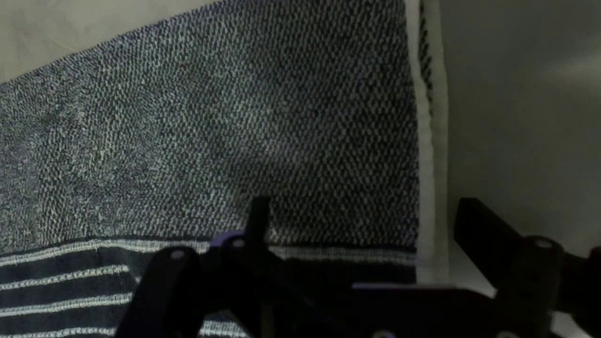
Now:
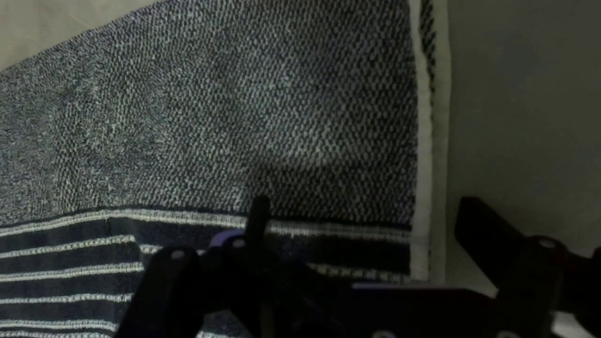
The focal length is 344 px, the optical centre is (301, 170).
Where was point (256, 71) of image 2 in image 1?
[253, 96]
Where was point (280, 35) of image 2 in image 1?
[276, 60]
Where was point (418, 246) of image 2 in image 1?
[423, 268]
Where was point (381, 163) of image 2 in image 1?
[382, 186]
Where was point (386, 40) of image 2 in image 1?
[383, 65]
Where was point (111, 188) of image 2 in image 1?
[101, 217]
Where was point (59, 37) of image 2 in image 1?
[40, 61]
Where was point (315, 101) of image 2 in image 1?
[315, 126]
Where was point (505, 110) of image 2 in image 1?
[500, 131]
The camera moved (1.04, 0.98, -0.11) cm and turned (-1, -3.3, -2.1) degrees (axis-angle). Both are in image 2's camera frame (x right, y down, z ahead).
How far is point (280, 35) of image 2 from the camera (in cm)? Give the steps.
Same point in image 1: (276, 60)
Lens distortion: small
Without the rotation = (276, 60) rotated by (1, 3.3, 2.1) degrees = (300, 53)
Disparity in x = 300 − 280 = 20 px
Pixels from centre = 300 − 301 = -1 px
Depth = (focal length × move right − pixels from centre × move ahead) ÷ disparity = (344 × 1.04 − (-1) × (-0.11)) ÷ 20 = (357.76 − 0.11) ÷ 20 = 357.65 ÷ 20 = 17.9 cm
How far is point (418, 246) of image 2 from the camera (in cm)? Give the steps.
Same point in image 1: (423, 268)
Lens distortion: small
Without the rotation = (423, 268) rotated by (1, 3.3, 2.1) degrees = (441, 268)
Disparity in x = 441 − 418 = 23 px
Pixels from centre = 441 − 301 = 140 px
Depth = (focal length × move right − pixels from centre × move ahead) ÷ disparity = (344 × 1.04 − 140 × (-0.11)) ÷ 23 = (357.76 − (-15.4)) ÷ 23 = 373.16 ÷ 23 = 16.2 cm
